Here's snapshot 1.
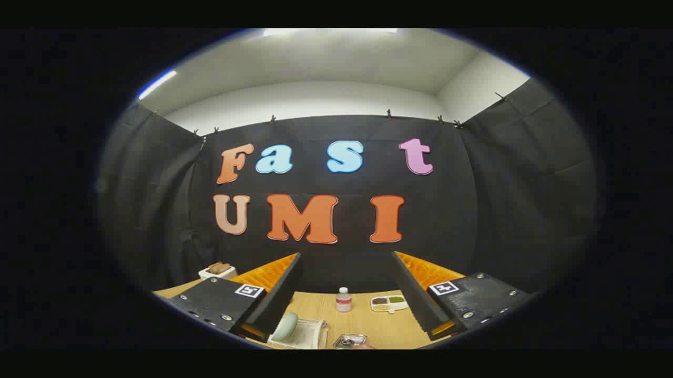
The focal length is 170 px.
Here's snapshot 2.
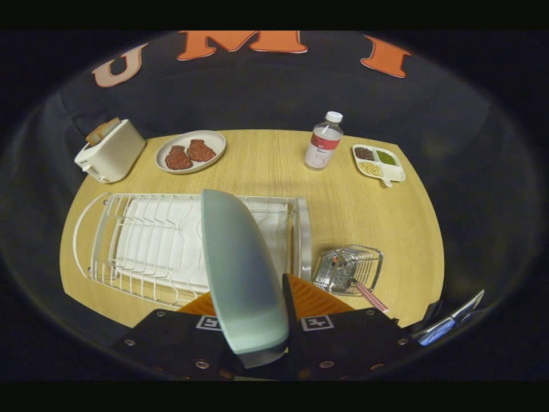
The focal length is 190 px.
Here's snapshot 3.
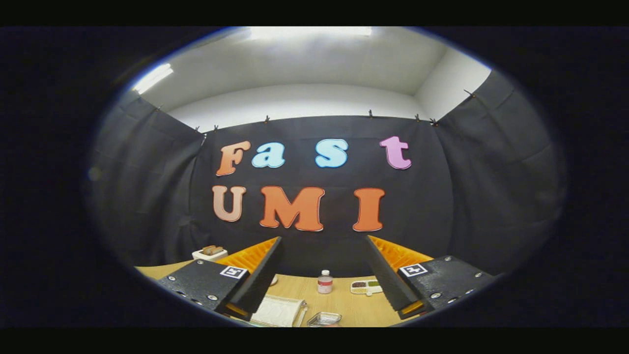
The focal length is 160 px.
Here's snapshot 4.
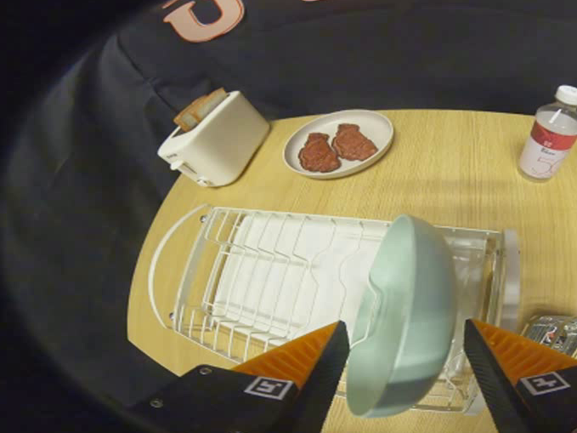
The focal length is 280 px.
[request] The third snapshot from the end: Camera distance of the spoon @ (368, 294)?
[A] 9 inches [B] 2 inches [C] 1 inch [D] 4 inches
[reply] [A]
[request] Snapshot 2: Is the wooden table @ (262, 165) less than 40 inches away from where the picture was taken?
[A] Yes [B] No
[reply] [A]
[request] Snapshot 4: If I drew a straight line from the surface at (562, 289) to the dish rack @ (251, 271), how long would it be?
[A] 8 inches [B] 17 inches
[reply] [B]
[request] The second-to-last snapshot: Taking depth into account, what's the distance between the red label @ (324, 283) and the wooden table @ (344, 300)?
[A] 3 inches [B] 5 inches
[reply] [B]
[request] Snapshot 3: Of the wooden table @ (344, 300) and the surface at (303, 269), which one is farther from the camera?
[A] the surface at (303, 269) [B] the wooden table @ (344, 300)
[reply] [A]
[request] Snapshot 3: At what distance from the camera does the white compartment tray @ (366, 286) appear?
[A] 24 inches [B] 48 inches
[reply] [A]
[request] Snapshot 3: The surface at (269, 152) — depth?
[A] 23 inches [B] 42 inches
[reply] [B]
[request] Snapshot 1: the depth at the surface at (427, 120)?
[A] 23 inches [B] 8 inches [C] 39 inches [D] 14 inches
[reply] [C]
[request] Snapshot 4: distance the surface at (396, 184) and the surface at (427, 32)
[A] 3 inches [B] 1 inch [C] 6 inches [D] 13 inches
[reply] [D]
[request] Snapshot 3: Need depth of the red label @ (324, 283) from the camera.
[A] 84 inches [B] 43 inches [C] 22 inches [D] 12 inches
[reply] [C]
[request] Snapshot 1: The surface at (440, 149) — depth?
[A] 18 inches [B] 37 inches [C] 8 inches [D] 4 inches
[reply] [B]
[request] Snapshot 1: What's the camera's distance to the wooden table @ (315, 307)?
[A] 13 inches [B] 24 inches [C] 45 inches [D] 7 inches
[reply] [B]
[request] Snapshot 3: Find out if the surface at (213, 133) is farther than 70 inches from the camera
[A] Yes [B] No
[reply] [B]
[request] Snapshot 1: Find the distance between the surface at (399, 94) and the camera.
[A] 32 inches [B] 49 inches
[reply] [B]
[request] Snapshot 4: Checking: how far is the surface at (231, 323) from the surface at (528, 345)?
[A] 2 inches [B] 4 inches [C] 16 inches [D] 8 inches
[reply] [C]
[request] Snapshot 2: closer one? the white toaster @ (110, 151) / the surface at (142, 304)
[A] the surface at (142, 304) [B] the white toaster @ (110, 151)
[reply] [A]
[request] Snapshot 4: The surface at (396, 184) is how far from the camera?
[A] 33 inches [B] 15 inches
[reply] [B]
